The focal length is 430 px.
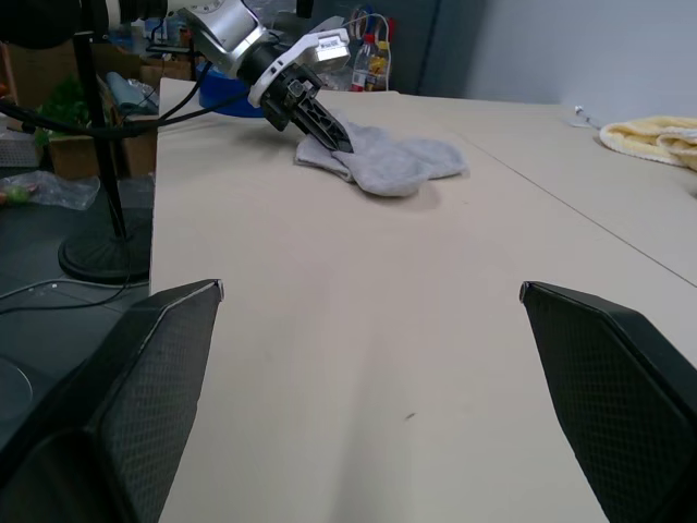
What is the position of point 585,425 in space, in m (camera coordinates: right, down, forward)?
(0.043, 0.030, 0.076)

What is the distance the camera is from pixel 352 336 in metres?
0.222

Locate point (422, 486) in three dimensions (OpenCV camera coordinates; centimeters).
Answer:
(2.8, 8.6, 16.0)

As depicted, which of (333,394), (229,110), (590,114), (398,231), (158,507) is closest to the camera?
(158,507)

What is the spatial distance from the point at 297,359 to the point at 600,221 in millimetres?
339

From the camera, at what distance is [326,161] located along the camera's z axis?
41.9 centimetres

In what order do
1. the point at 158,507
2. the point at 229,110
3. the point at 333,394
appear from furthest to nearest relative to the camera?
1. the point at 229,110
2. the point at 333,394
3. the point at 158,507

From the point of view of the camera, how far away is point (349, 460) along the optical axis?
0.166 metres

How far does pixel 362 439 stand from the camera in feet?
0.571

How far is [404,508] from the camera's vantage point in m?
0.153

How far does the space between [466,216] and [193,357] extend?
0.321m

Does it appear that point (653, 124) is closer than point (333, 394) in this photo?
No

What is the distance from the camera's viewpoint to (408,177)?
0.402 meters

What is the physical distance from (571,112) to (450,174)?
0.542 meters

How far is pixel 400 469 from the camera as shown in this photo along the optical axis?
0.542ft

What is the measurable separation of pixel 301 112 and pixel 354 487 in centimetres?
35.2

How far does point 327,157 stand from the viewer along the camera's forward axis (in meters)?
0.427

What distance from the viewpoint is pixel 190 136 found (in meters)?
0.439

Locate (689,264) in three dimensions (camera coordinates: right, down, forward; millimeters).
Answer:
(284, 4, 349)

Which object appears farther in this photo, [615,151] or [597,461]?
[615,151]

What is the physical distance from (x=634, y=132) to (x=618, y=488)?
76.2 centimetres

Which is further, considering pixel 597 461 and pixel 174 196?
pixel 174 196
